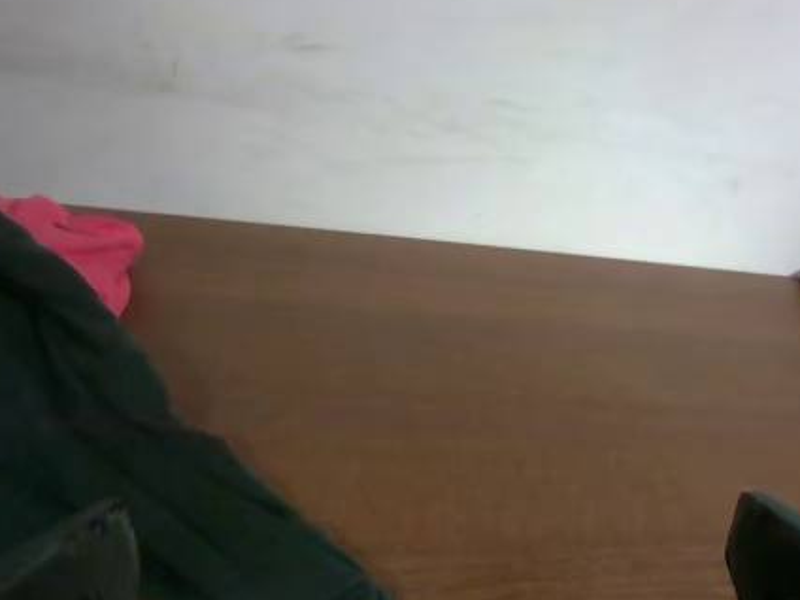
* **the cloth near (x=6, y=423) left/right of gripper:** Left
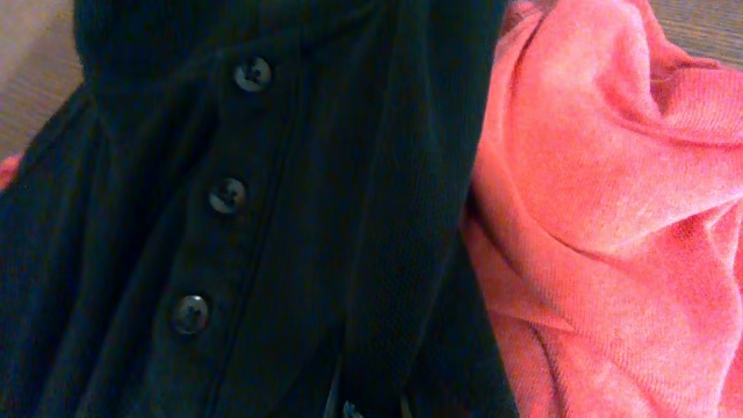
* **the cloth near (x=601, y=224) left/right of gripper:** Right
